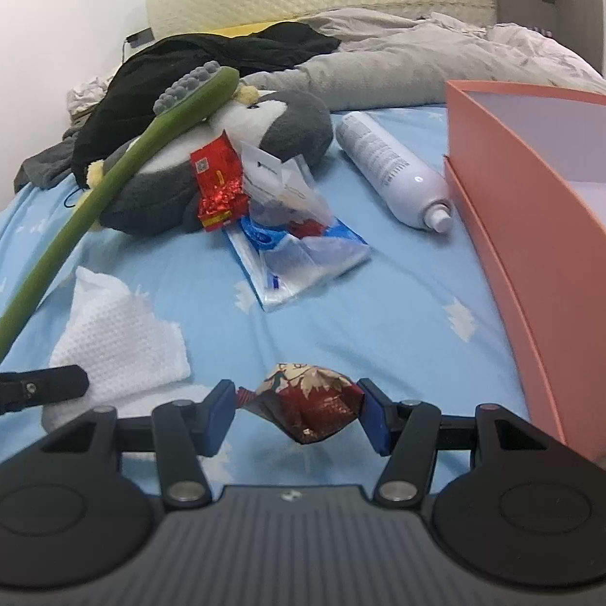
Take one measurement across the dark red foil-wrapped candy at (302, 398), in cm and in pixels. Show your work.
True size ≈ 2.9 cm
Endpoints: (283, 431), (321, 368)
Size in the image = √((321 − 283)² + (431 − 368)²) = 74 px
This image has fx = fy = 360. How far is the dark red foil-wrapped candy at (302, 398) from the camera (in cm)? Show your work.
Distance from the camera = focal length × true size / size in the image = 360 × 2.9 / 74 = 14.1 cm
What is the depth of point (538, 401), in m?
0.160
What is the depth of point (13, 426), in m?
0.224
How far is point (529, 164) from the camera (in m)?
0.155
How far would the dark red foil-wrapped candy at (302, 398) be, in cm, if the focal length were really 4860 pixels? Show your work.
Distance from the camera = focal length × true size / size in the image = 4860 × 2.9 / 74 = 190.5 cm
